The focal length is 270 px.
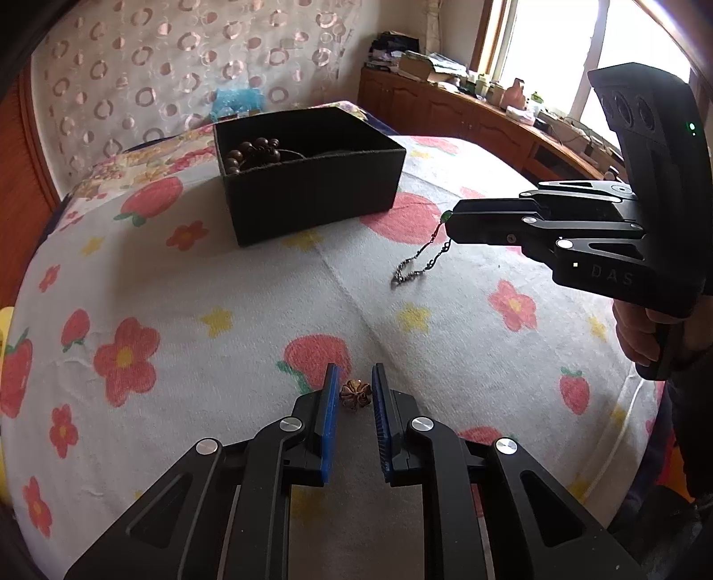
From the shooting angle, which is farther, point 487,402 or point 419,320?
point 419,320

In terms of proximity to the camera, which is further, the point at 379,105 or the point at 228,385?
the point at 379,105

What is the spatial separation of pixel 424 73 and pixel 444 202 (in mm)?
1652

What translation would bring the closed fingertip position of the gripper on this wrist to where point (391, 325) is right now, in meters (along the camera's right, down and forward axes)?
(0.020, -0.022, 0.023)

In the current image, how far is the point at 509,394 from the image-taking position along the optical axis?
136mm

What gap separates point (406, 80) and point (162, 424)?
6.545 feet

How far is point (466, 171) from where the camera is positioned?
0.978 ft

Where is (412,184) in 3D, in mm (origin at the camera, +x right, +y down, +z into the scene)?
(57, -119, 253)

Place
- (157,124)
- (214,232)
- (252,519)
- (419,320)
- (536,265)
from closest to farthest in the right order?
(252,519) → (419,320) → (214,232) → (536,265) → (157,124)

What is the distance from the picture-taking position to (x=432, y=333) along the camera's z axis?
0.15 m

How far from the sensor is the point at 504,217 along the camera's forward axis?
4.75 inches

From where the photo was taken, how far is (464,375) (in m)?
0.14

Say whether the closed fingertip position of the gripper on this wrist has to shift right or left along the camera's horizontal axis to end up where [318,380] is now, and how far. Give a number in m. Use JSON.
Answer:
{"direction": "left", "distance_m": 0.018}

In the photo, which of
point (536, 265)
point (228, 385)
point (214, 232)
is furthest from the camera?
point (536, 265)

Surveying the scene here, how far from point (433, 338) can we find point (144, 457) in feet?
0.56

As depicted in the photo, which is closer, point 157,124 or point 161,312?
point 161,312

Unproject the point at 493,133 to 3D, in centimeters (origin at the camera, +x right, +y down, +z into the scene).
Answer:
(68.7, -85.0, 105.5)

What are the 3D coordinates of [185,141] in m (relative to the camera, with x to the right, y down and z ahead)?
(-0.756, -0.719, 0.883)

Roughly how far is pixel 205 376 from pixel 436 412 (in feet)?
0.39

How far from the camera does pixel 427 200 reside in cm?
23.8

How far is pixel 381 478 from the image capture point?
0.10 m

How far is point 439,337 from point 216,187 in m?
0.23

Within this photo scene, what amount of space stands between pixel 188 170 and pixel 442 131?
1.55 m

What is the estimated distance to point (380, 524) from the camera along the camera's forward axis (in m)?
0.09

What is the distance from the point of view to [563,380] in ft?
0.47

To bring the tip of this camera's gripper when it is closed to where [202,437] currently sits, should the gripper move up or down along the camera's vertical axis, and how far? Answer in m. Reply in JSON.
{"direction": "down", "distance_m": 0.029}

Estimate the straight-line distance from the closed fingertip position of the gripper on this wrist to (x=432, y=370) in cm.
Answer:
4.2
